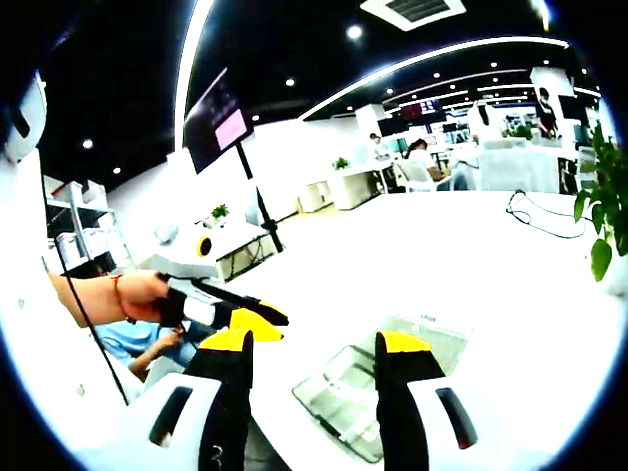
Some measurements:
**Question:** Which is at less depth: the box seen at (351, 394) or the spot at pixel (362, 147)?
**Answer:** box seen at (351, 394)

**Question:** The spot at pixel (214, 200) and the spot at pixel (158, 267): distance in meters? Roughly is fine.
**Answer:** 4.9

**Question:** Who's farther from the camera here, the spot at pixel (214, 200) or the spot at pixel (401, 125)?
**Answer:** spot at pixel (214, 200)

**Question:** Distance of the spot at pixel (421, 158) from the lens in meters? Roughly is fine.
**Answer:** 1.8

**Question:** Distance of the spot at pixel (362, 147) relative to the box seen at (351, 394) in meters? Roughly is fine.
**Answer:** 7.1

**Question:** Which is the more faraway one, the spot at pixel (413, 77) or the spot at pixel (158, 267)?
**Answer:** spot at pixel (413, 77)

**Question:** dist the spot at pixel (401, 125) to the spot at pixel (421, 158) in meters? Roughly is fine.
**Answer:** 1.8

